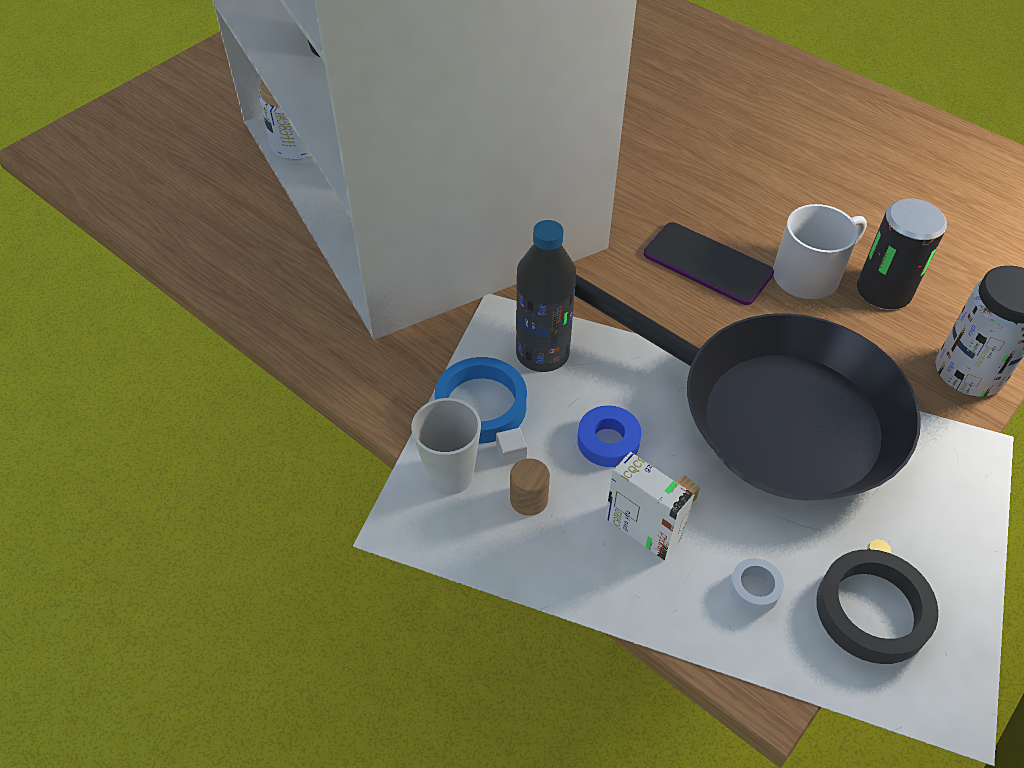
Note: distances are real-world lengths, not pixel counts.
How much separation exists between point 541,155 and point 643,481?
0.375 m

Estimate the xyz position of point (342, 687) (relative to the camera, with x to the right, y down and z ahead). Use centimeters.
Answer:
(-29.3, 52.4, 166.7)

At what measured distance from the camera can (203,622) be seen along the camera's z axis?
1.739 m

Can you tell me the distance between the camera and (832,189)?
1278 millimetres

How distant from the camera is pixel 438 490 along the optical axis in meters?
0.984

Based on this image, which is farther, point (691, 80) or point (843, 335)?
point (691, 80)

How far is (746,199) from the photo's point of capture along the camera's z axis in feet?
4.152

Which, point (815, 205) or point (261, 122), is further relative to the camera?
point (261, 122)

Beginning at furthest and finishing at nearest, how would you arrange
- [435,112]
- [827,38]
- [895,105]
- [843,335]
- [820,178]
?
[827,38] → [895,105] → [820,178] → [843,335] → [435,112]

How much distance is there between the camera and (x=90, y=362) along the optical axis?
210.7cm

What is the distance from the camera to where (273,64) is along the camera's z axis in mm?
1126

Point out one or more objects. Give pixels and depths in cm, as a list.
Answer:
- phone (709, 263): 118.2 cm

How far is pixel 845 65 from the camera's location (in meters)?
2.796

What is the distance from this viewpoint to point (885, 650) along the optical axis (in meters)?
0.862

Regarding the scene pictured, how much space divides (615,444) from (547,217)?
284 mm

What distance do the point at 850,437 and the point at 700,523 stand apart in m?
0.200

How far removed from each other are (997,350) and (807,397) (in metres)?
0.195

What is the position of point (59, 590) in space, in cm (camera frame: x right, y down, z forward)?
(-83.3, 38.0, 177.6)
